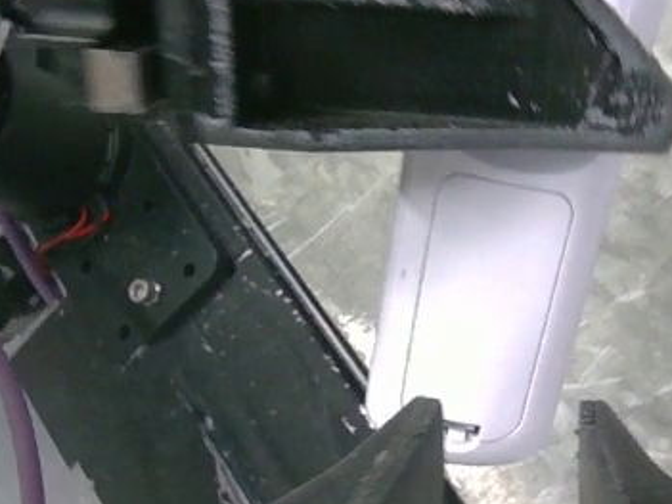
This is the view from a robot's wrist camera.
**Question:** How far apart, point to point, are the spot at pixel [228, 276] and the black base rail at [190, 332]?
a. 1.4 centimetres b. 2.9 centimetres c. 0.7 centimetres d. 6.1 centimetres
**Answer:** b

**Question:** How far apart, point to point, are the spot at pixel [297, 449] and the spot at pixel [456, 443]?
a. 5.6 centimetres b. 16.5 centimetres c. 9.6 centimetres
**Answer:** b

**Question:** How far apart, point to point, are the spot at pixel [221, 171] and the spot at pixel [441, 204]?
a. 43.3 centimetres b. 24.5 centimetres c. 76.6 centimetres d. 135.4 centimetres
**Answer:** b

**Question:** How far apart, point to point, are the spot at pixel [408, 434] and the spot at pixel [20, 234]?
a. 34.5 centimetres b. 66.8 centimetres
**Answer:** a

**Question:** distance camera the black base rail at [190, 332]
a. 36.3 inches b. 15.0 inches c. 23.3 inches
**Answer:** b

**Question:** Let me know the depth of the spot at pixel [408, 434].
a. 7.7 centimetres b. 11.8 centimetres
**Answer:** b

